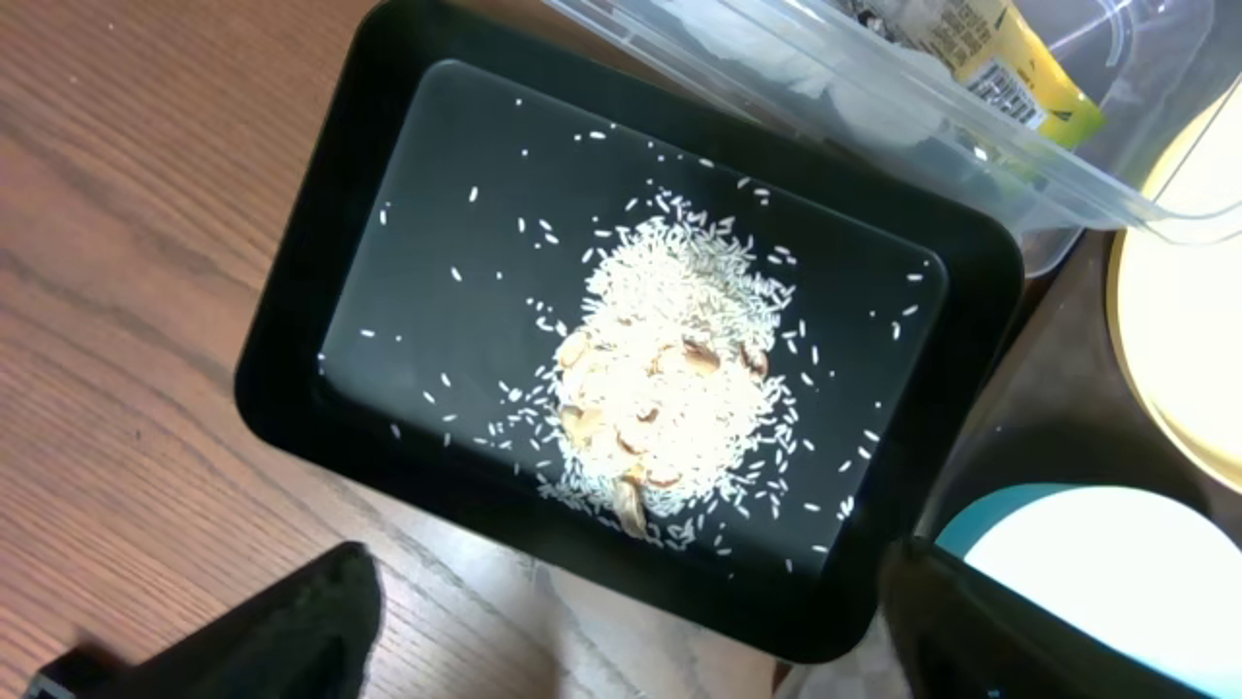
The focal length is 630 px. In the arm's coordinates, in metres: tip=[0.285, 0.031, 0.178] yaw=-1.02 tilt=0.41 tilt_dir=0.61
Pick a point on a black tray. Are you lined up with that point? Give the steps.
Black tray: pixel (412, 148)
Spot straight below the gripper: (632, 411)
Offset right in the image ≈ -0.099 m
Offset up in the image ≈ 0.115 m
Image right, in the arm's axes = (cos(yaw), sin(yaw)) = (cos(-1.02), sin(-1.02)) = (0.523, -0.852)
Image up, in the arm's axes = (-sin(yaw), cos(yaw)) = (0.852, 0.523)
Move = offset right · image right + offset up · image up = -0.099 · (0.523, -0.852) + 0.115 · (0.852, 0.523) = (0.046, 0.144) m
Goal = tip + move = (0.285, 0.031) + (0.046, 0.144) = (0.331, 0.175) m
Length of the move = √(0.046² + 0.144²) = 0.151 m
Lined up (within 0.02 m)? 0.151 ≥ 0.02, so no
